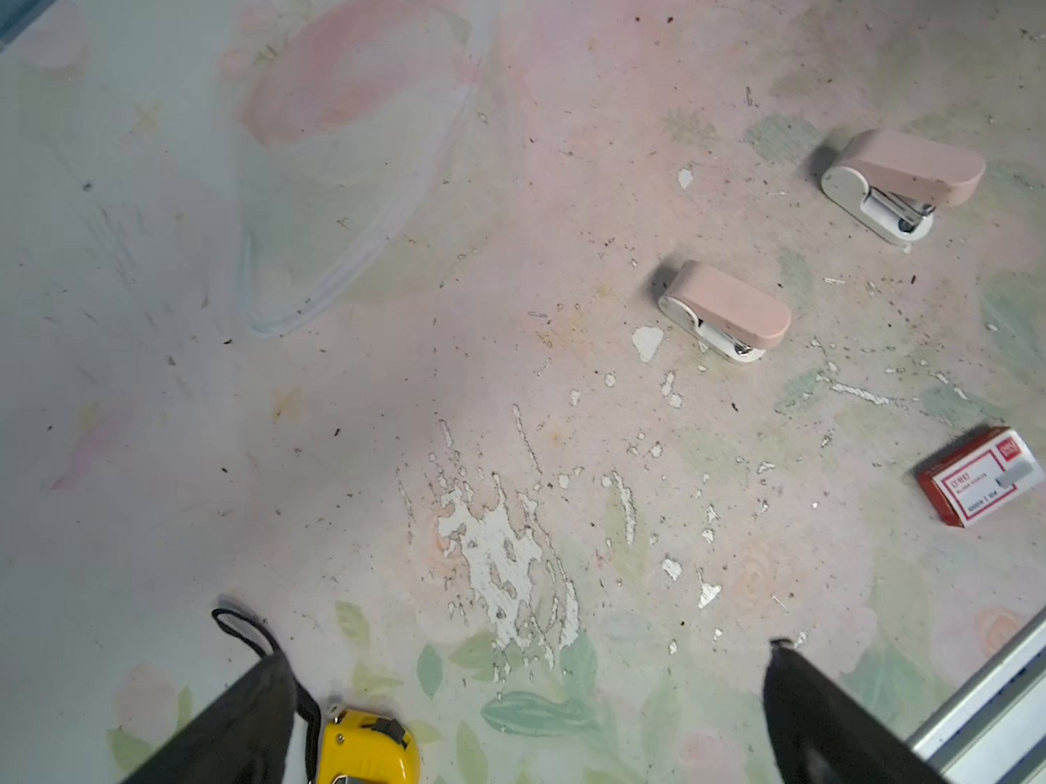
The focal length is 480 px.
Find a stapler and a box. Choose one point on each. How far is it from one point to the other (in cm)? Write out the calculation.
Stapler: pixel (898, 175), depth ≈ 25.5 cm
Box: pixel (989, 473), depth ≈ 26.1 cm
Gap in the image plane ≈ 15.7 cm
Depth gap = 26.1 − 25.5 = 0.6 cm
Straight-line distance = √(gap in the image plane² + depth gap²) = √(15.7² + 0.6²) = 15.7 cm
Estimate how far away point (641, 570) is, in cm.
28.3
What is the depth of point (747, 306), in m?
0.253
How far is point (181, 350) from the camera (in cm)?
31.9
